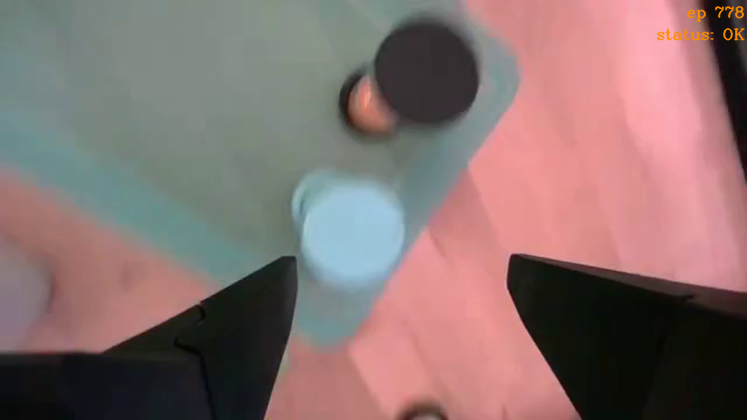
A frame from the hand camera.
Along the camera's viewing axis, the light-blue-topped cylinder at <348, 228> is 159 millimeters out.
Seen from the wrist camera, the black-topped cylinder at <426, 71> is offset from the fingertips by 12 millimeters right.
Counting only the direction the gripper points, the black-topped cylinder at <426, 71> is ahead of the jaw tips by 70 millimeters.
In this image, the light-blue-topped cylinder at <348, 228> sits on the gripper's left.
